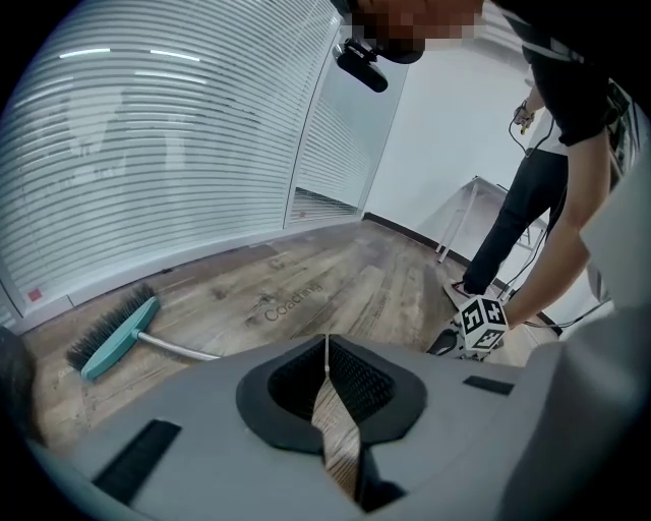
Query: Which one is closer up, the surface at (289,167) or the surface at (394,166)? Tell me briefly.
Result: Should be the surface at (289,167).
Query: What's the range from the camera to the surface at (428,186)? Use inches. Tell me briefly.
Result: Roughly 55.5 inches from the viewpoint.
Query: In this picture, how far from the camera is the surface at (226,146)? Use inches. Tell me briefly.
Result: That's 14.5 inches.
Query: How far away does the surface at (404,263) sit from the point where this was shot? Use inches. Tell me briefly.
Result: Roughly 36.5 inches from the viewpoint.
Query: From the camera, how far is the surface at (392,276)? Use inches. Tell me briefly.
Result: It's about 28.4 inches away.
